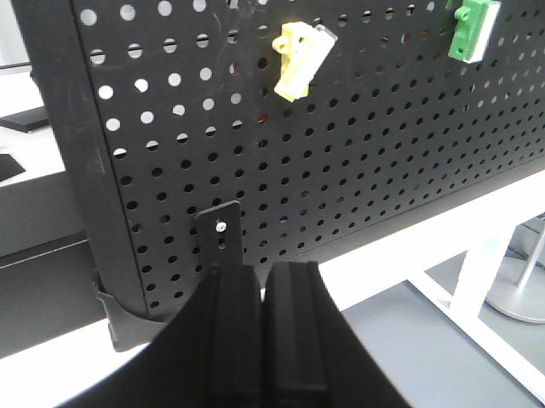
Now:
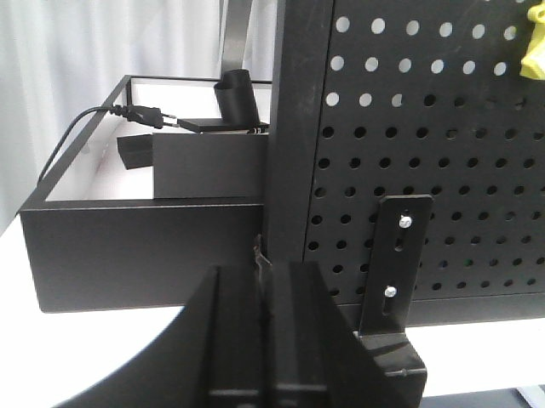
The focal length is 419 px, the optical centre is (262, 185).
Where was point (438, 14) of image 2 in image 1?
[194, 63]
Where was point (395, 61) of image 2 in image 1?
[169, 109]
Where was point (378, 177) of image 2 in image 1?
[186, 200]
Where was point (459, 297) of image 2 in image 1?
[283, 260]
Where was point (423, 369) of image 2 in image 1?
hidden
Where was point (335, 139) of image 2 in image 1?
[135, 184]
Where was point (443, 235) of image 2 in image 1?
[256, 223]
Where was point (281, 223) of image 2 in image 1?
[109, 262]
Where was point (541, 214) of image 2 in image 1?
[328, 186]
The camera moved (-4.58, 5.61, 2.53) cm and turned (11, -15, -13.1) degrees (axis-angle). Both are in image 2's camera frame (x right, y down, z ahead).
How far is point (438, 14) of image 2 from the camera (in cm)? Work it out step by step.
Match in image 1: (194, 63)
Lens distortion: small
With the camera's turn undone = (194, 63) rotated by (-11, 15, 13.1) degrees = (324, 147)
Parallax in y = 147 − 14 = 133 px
Pixels from centre = 147 − 185 = -38 px
Depth = (focal length × move down − pixels from centre × move ahead) / parallax = (419 × 5.61 − (-38) × 2.53) / 133 = (2350.59 − (-96.14)) / 133 = 2446.73 / 133 = 18.4 cm
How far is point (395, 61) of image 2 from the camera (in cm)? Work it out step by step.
Match in image 1: (169, 109)
Lens distortion: small
With the camera's turn undone = (169, 109) rotated by (-11, 15, 13.1) degrees = (290, 185)
Parallax in y = 185 − 61 = 124 px
Pixels from centre = 185 − 185 = 0 px
Depth = (focal length × move down − pixels from centre × move ahead) / parallax = (419 × 5.61 − 0 × 2.53) / 124 = (2350.59 − 0) / 124 = 2350.59 / 124 = 19.0 cm
